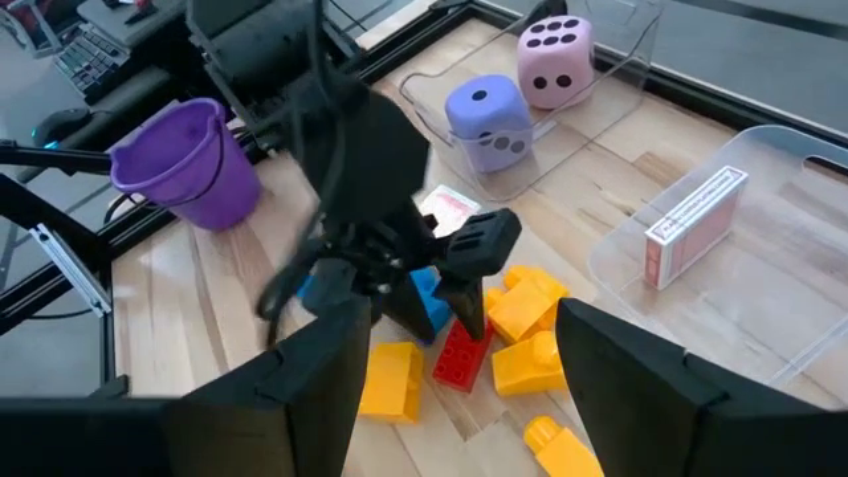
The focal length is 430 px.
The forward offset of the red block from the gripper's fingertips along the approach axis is 0.220 m.
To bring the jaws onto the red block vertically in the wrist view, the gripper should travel 0.172 m down.
